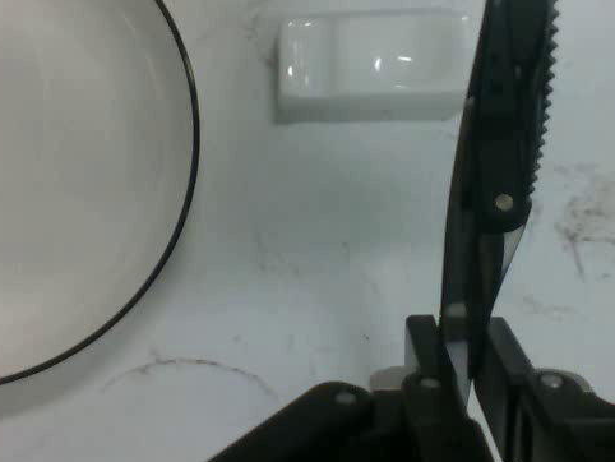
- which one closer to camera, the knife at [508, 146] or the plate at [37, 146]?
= knife
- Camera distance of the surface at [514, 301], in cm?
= 28.5
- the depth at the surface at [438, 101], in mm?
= 280
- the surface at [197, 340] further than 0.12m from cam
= Yes
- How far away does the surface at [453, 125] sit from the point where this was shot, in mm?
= 290
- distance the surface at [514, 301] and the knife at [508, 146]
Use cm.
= 15.2
